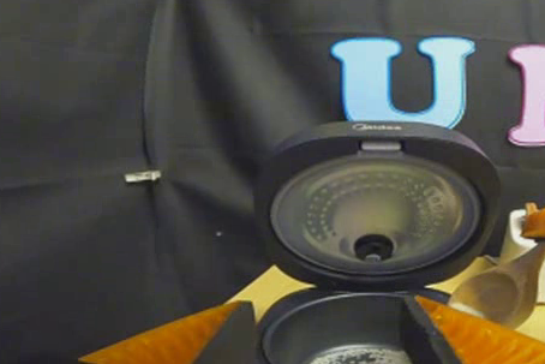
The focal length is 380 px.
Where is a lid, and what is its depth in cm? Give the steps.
Pixel: (378, 191)
Edges: (256, 202), (492, 209)
Span in the image = √((492 - 256)² + (209 - 202)²) = 236 px
Real span ≈ 23.6 cm
Distance from the camera = focal length × real span / span in the image = 380 × 23.6 / 236 = 38.0 cm
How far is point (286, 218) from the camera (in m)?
0.398
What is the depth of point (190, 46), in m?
1.003
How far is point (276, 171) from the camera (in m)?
0.339
